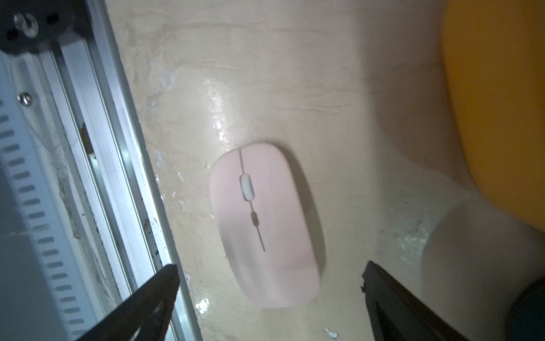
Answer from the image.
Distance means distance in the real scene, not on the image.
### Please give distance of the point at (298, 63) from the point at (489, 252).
Approx. 171mm.

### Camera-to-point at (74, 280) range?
Approx. 170mm.

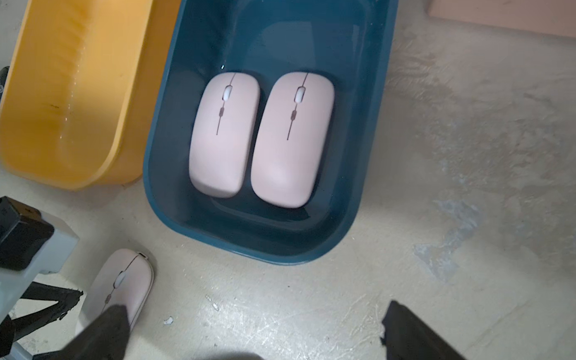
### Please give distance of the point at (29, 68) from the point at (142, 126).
Approx. 157mm.

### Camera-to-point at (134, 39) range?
Approx. 304mm.

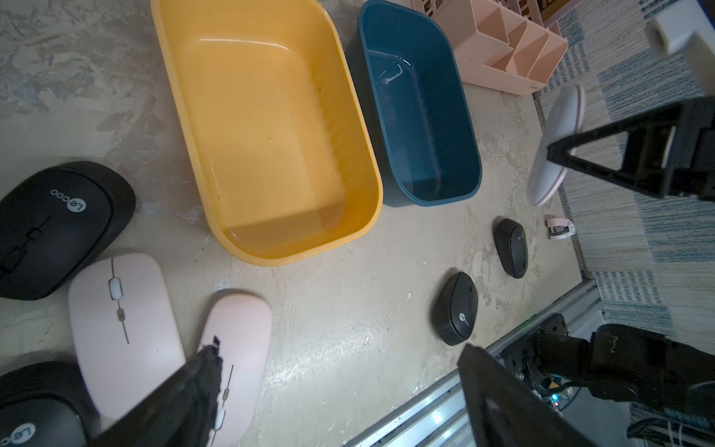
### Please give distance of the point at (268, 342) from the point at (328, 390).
Approx. 88mm.

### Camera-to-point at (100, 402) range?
Approx. 182mm.

